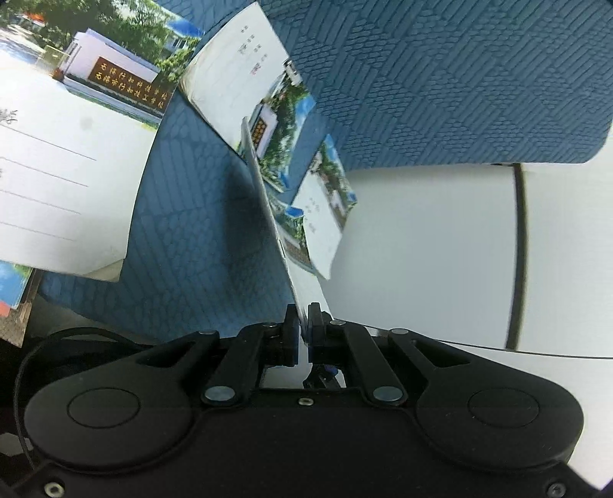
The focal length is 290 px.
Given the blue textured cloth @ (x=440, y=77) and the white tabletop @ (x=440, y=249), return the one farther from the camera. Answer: white tabletop
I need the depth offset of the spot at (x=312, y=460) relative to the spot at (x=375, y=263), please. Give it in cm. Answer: -49.6
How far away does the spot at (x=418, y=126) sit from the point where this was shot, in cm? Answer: 40.8
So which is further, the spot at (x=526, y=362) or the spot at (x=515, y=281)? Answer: spot at (x=515, y=281)
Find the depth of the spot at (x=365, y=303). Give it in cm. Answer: 51.1
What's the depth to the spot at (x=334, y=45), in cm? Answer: 32.4
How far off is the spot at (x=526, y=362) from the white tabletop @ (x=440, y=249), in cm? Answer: 26.8
